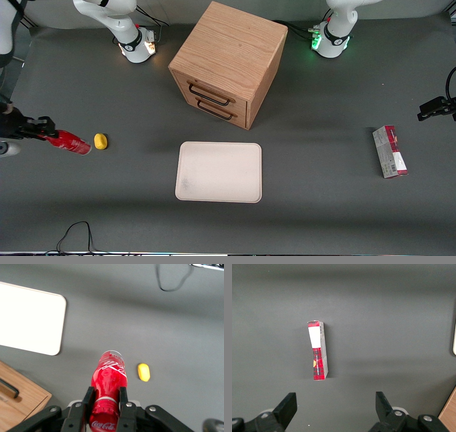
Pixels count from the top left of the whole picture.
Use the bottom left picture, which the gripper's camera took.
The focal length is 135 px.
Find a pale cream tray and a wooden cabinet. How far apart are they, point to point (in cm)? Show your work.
Pale cream tray: at (28, 320), depth: about 59.0 cm
Wooden cabinet: at (17, 404), depth: about 50.5 cm
Difference in the image plane: about 33.6 cm
Depth difference = 59.0 - 50.5 = 8.5 cm
Straight-line distance = sqrt(difference in the image plane^2 + depth difference^2) = sqrt(33.6^2 + 8.5^2) = 34.7 cm
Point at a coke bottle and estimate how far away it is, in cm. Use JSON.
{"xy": [109, 369], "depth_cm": 18.2}
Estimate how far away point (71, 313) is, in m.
0.583
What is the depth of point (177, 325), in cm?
58.9
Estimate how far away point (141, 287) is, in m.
0.560
